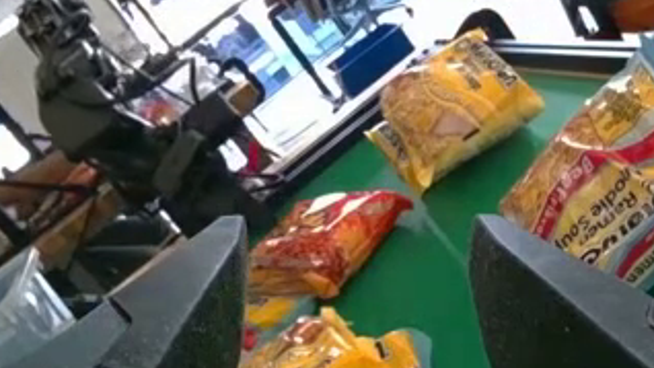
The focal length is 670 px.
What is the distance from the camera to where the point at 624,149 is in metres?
0.35

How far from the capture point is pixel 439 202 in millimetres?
567

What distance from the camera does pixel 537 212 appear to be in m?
0.38

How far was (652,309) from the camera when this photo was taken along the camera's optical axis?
0.08m

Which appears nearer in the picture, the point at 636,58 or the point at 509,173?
the point at 636,58

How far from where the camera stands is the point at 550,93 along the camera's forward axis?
63.9 centimetres

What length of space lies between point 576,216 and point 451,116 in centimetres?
21.5

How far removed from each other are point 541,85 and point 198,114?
34.3cm

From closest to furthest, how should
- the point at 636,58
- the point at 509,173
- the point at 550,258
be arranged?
1. the point at 550,258
2. the point at 636,58
3. the point at 509,173

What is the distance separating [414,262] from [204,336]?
0.45m

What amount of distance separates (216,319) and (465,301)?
14.66 inches

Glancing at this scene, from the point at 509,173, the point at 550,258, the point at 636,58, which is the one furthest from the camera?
the point at 509,173

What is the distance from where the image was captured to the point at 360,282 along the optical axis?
1.753 ft

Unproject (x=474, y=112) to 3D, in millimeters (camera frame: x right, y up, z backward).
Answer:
(120, 60, -551)

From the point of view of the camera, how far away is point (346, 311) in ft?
1.69

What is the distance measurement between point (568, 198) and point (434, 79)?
22.5cm

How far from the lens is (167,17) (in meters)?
3.92

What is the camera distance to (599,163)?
0.35m

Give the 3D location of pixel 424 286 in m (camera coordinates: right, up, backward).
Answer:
(0.068, -0.071, -0.478)

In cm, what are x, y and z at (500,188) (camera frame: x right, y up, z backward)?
(13.4, -0.2, -52.6)
